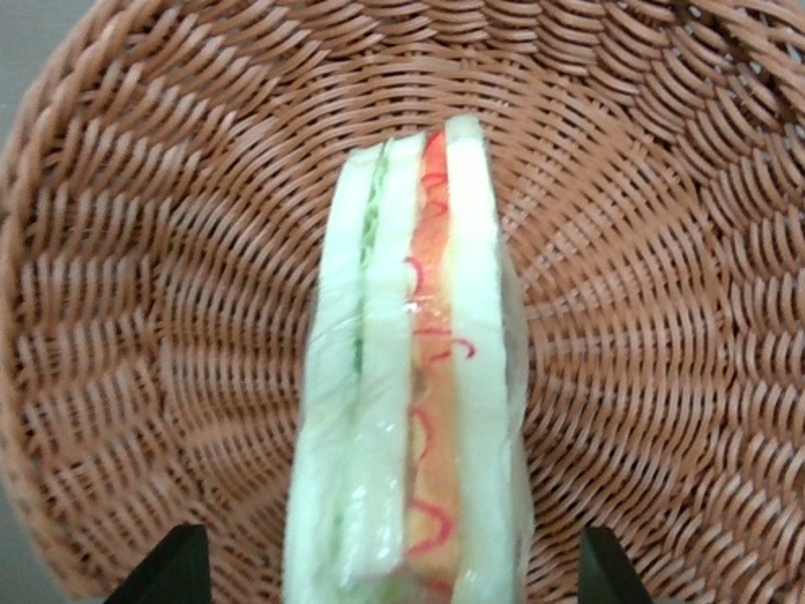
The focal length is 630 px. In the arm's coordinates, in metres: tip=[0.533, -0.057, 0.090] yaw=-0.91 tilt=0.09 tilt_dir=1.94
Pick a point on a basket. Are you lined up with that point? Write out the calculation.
Basket: at (710, 229)
Going straight down, the gripper lands at: (399, 536)
Gap right in the picture ≈ 0.100 m
Gap up in the picture ≈ 0.079 m
Picture right, in the arm's axes = (cos(yaw), sin(yaw)) = (cos(-0.91), sin(-0.91)) = (0.614, -0.790)
Picture up, in the arm's axes = (-sin(yaw), cos(yaw)) = (0.790, 0.614)
Move = gap right × picture right + gap up × picture up = 0.100 × (0.614, -0.790) + 0.079 × (0.790, 0.614) = (0.124, -0.030) m
Goal = tip + move = (0.533, -0.057) + (0.124, -0.030) = (0.657, -0.087) m
Length of the move = √(0.124² + (-0.030)²) = 0.128 m
Lined up (within 0.02 m)? 0.128 ≥ 0.02, so no
